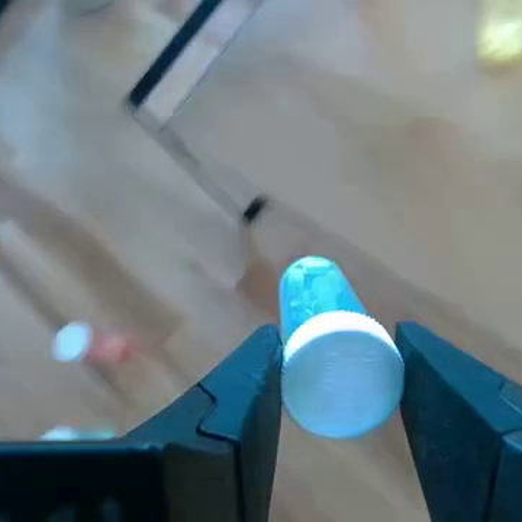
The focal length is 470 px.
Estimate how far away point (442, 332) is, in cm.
20.9
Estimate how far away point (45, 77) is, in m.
0.516
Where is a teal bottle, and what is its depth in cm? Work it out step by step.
Position in the image: (324, 341)
Endpoints: (283, 348), (394, 344)
Size in pixels = √((394 − 283)² + (348 − 344)²) = 111 px
Actual size ≈ 2.2 cm
Distance = focal length × actual size ÷ size in pixels = 470 × 2.2 ÷ 111 = 9.3 cm
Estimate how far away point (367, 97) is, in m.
0.250
